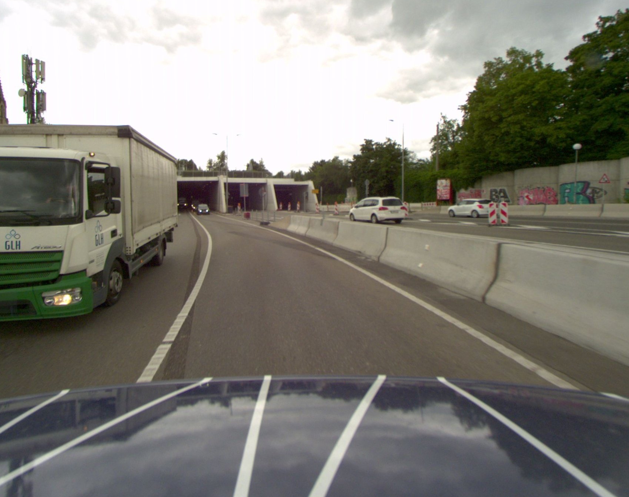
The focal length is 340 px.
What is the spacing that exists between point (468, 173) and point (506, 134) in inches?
255

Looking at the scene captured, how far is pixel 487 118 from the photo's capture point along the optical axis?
3384cm

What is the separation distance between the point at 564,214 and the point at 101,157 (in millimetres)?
28054

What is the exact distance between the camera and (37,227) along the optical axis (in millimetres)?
3794

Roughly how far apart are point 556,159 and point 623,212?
18923mm

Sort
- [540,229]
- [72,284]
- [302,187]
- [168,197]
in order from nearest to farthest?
1. [72,284]
2. [168,197]
3. [540,229]
4. [302,187]

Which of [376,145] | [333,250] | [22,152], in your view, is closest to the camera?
[22,152]

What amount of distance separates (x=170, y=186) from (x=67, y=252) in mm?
5806

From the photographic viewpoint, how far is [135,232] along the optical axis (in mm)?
5698

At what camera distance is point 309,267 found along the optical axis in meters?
8.90

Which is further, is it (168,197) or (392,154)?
(392,154)

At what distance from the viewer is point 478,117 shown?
3355 centimetres

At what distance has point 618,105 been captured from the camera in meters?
28.6

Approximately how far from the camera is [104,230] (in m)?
4.72

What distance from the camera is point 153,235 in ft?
23.7

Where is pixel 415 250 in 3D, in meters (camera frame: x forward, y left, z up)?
(7.21, -1.95, 0.00)

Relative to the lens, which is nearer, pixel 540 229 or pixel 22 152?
pixel 22 152

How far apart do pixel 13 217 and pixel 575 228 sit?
2101 centimetres

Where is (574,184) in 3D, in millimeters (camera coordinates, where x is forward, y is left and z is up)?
(29937, -20412, 5371)

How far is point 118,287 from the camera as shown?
5362 mm

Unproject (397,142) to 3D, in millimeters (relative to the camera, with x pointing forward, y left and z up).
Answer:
(54893, -12762, 17159)

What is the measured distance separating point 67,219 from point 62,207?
1.60m

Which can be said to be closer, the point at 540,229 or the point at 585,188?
the point at 540,229
